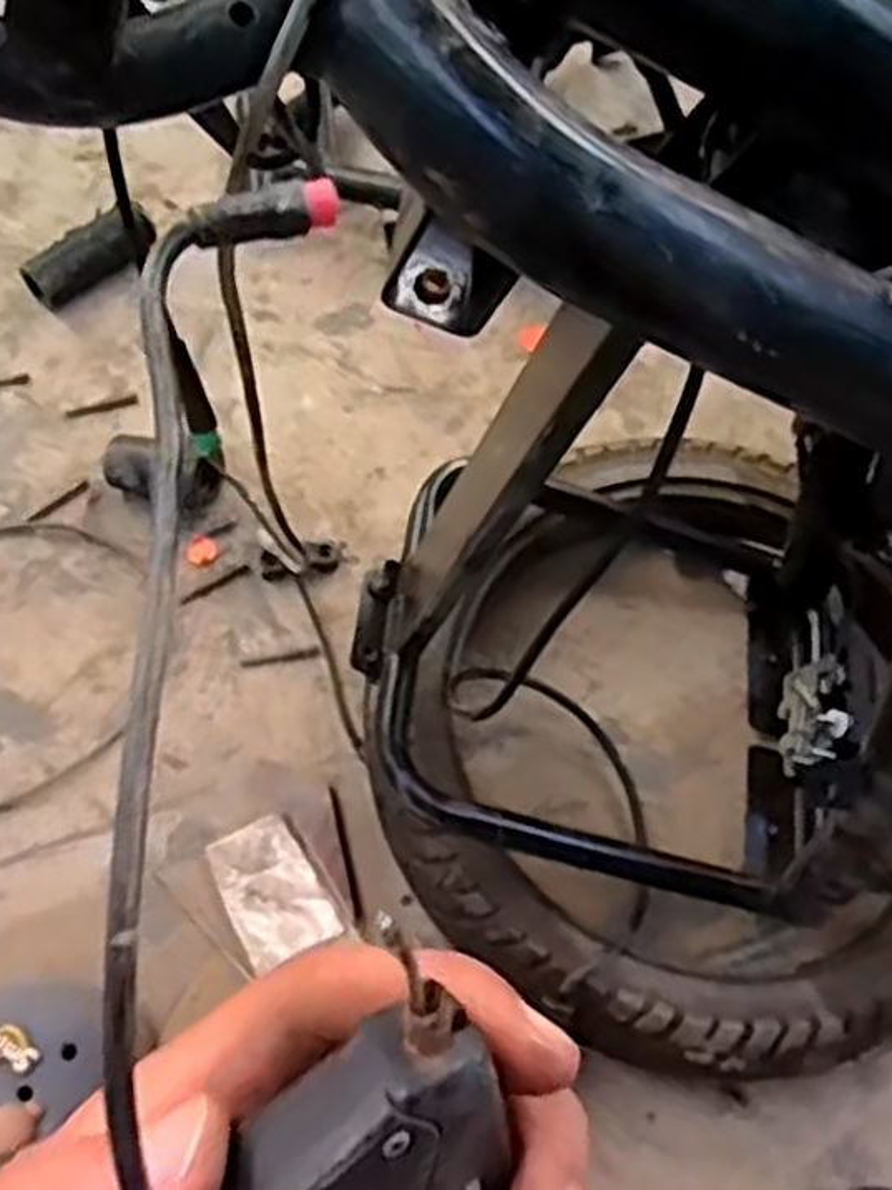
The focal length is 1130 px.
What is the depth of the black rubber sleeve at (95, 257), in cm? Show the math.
Edges: (30, 292), (150, 221)
Actual size ≈ 10.0 cm
Apparent size = √((150 - 30)² + (292 - 221)²) = 139 px
Depth = focal length · actual size / apparent size = 1130 · 10.0 / 139 = 81.3 cm
